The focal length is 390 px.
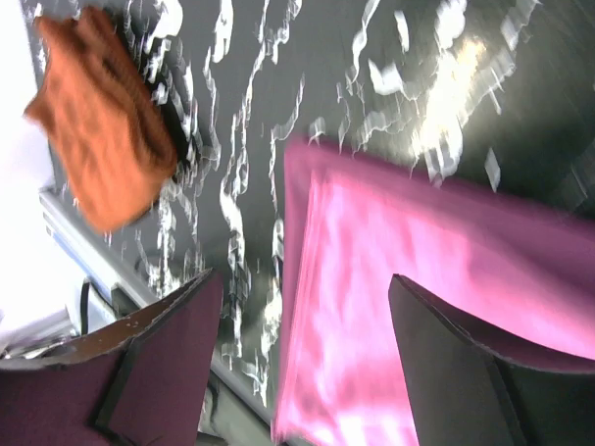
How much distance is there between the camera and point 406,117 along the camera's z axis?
170 millimetres

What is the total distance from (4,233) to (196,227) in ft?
1.413

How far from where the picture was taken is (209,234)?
12.22 inches

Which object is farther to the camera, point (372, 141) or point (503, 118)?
point (372, 141)

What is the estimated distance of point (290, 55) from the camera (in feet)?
0.649

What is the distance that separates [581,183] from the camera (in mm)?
135

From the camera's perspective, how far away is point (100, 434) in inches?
2.57

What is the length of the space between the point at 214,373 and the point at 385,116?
13.22 inches

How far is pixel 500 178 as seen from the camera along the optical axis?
15.3cm

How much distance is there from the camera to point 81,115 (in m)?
0.315

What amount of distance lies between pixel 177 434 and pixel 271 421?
29.4cm

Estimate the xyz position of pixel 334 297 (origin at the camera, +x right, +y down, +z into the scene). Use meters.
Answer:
(0.023, 0.046, 0.235)

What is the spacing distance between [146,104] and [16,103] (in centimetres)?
31.6

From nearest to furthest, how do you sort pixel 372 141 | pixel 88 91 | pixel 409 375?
pixel 409 375 < pixel 372 141 < pixel 88 91

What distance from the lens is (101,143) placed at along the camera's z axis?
0.323 meters

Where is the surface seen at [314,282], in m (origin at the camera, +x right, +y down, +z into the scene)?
(0.011, 0.038, 0.240)

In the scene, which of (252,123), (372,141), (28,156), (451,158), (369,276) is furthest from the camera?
(28,156)

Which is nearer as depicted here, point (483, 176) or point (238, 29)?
point (483, 176)

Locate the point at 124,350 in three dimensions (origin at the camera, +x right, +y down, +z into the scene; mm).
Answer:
(-34, 25, 75)

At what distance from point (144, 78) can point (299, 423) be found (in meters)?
0.292

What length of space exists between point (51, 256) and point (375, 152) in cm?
66.0

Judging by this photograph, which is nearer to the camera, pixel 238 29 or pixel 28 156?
pixel 238 29

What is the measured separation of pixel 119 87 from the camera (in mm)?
275
